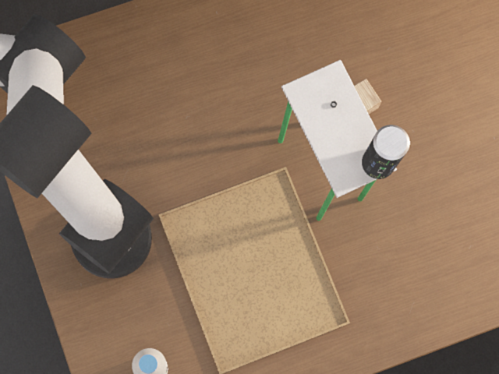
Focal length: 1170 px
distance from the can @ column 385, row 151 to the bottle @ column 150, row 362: 0.5 m
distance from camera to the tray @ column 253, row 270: 2.1 m
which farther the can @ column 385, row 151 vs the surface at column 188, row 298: the surface at column 188, row 298
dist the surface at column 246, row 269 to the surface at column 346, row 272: 0.2 m
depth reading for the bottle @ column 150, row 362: 1.9 m
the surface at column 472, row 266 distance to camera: 2.1 m
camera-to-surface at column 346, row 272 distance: 2.1 m
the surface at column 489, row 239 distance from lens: 2.1 m
